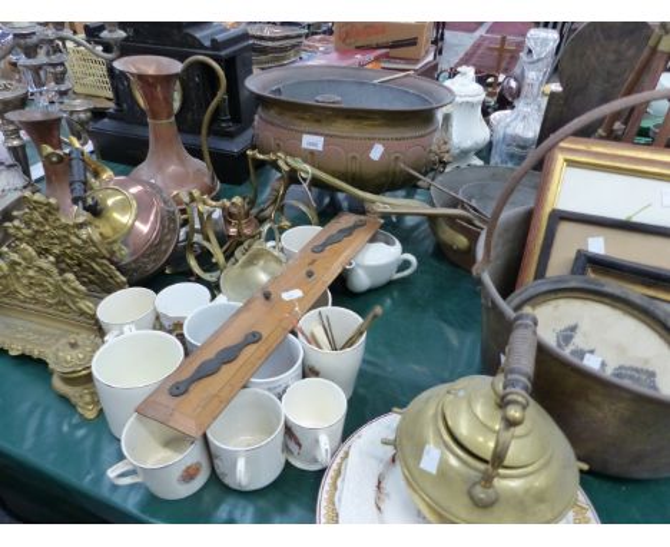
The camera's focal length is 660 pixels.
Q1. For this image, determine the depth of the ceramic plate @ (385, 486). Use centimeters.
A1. Its depth is about 66.1 cm.

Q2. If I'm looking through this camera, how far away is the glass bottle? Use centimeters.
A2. 122.4 cm.

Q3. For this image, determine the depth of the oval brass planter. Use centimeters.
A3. Looks like 96.2 cm.

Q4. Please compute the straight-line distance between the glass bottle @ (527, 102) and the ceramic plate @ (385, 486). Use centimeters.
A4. Somewhere around 83.3 cm.

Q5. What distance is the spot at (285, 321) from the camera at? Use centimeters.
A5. Estimated at 76.0 cm.

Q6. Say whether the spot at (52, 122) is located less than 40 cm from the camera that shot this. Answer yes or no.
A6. no

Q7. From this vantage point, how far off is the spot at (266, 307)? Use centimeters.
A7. Close to 77.6 cm.

